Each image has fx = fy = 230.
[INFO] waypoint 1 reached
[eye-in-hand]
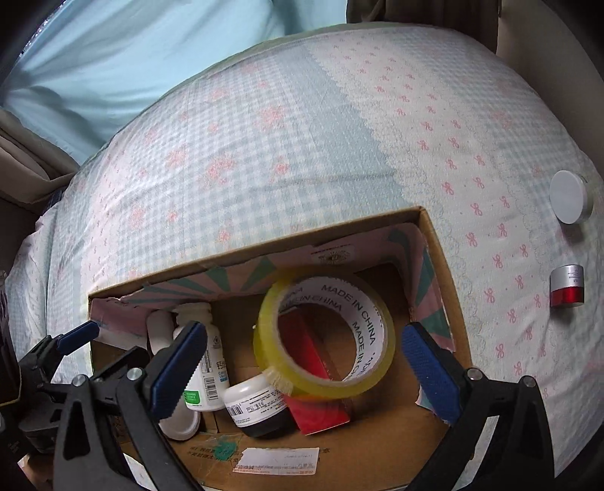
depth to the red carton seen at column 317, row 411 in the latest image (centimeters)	15.0
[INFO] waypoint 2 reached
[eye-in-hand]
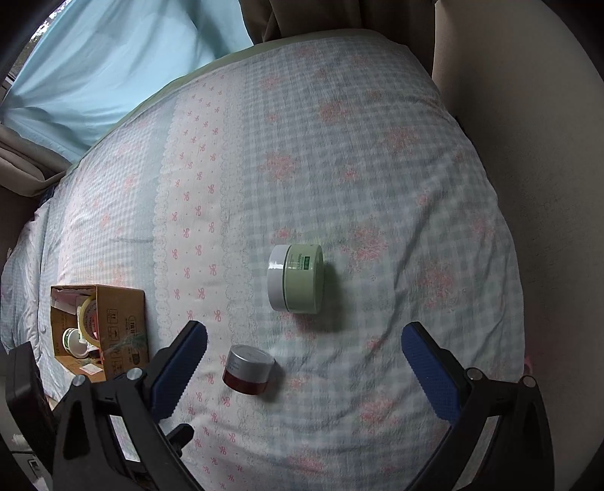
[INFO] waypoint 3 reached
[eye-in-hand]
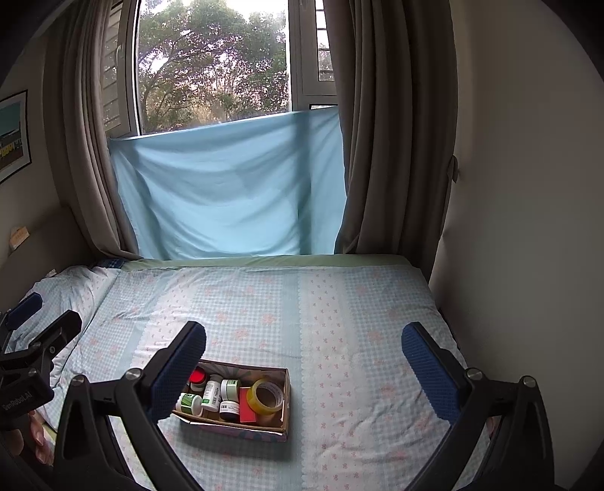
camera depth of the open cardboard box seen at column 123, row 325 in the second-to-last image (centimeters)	26.3
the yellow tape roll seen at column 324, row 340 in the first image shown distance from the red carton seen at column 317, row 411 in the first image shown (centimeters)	6.7
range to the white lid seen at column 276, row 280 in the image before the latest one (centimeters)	20.3
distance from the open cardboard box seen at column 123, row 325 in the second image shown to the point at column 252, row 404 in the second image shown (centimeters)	22.6
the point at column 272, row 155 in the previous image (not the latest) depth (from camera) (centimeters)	30.1
